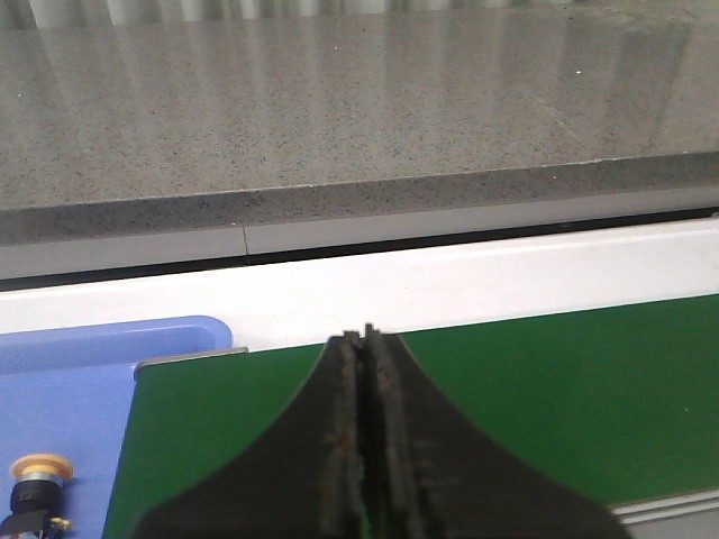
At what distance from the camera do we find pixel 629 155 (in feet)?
1.88

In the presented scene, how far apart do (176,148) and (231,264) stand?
5.46 inches

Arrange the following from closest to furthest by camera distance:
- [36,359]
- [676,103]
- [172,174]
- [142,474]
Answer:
1. [142,474]
2. [36,359]
3. [172,174]
4. [676,103]

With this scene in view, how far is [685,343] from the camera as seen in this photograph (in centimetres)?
39.0

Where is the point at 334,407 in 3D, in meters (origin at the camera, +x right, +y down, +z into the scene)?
(-0.004, 0.024, 0.083)

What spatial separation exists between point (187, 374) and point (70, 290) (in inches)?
9.77

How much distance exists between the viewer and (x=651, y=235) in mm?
601

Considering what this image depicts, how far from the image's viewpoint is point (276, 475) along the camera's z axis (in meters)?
0.06

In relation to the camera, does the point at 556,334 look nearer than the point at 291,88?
Yes

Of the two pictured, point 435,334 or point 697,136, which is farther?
point 697,136

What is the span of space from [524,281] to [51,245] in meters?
0.47

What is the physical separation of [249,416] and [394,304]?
0.21 meters

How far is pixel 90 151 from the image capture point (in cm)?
59.5

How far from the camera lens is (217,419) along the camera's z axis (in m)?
0.36

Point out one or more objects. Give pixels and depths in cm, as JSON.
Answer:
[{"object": "button", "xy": [36, 489], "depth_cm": 35.5}, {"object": "blue tray", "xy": [67, 383], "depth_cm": 45.8}]

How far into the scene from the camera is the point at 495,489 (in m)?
0.06

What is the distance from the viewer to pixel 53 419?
43.2cm

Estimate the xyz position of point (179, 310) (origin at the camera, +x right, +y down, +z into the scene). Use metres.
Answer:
(-0.174, 0.063, 0.530)
